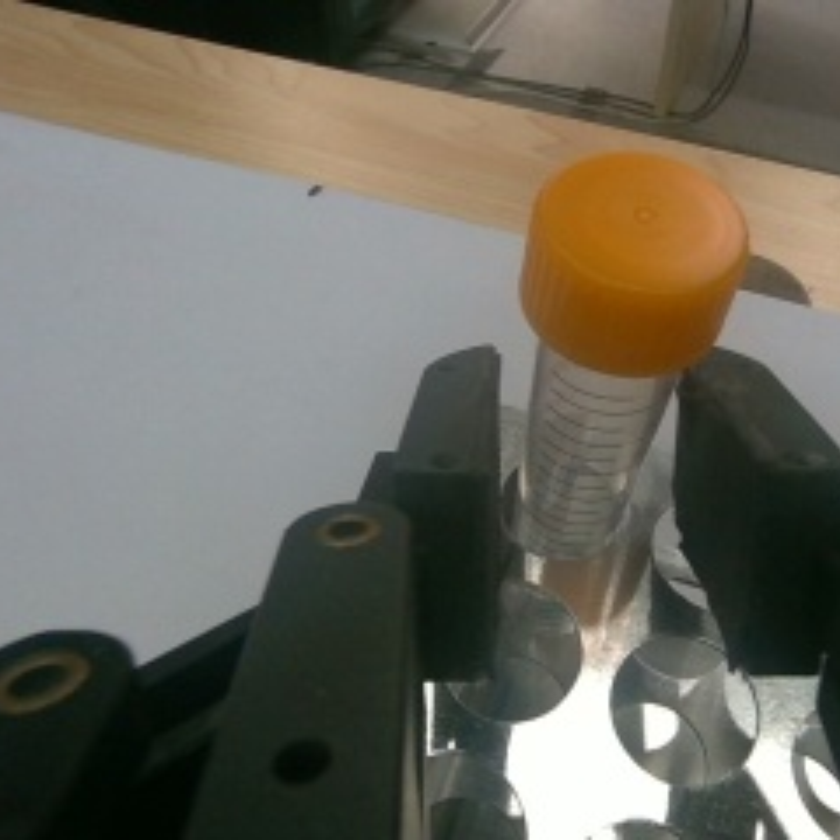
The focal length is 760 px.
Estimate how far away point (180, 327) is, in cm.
22.9
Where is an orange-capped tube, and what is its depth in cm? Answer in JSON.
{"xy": [635, 246], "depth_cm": 6.8}
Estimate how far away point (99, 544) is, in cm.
18.7
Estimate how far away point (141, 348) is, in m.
0.224
